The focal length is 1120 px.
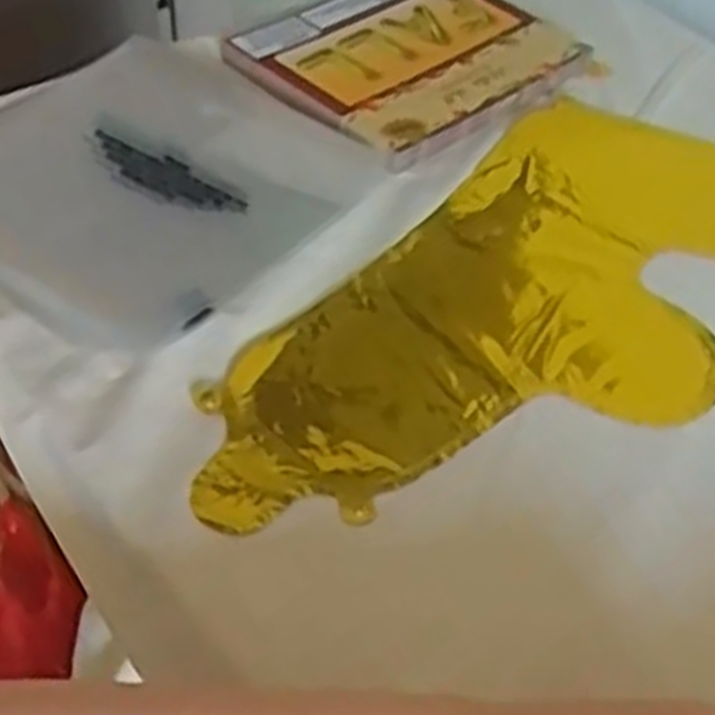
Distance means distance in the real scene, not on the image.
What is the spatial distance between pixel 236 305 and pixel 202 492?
0.395ft

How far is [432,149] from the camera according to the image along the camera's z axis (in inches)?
27.44

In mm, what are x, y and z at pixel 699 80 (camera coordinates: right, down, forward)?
(243, -197, 779)

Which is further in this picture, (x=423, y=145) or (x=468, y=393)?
(x=423, y=145)

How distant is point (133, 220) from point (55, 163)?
7.7 cm

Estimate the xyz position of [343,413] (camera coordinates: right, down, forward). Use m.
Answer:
(-0.006, 0.027, 0.546)

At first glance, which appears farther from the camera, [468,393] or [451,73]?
[451,73]

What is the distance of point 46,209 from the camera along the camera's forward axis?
65.3cm

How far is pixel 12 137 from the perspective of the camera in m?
0.695

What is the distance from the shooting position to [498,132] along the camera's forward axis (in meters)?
0.718

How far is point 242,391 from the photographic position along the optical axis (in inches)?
21.64

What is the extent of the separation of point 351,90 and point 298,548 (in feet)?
1.161

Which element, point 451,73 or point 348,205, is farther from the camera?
point 451,73

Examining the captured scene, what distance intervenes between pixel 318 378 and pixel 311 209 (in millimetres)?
125

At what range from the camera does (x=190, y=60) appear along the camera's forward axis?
2.478 ft

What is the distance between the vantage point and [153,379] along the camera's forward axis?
1.799 ft

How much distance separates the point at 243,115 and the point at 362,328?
20.3 cm

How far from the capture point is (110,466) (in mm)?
520

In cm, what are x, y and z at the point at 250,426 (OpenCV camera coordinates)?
(-5.1, 3.3, 53.7)

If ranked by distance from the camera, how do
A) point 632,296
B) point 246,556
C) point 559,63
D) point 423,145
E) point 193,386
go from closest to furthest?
point 246,556, point 193,386, point 632,296, point 423,145, point 559,63

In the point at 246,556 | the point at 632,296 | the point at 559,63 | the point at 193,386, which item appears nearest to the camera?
the point at 246,556

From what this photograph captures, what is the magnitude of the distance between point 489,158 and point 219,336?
0.745 feet

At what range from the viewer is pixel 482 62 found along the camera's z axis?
761 millimetres
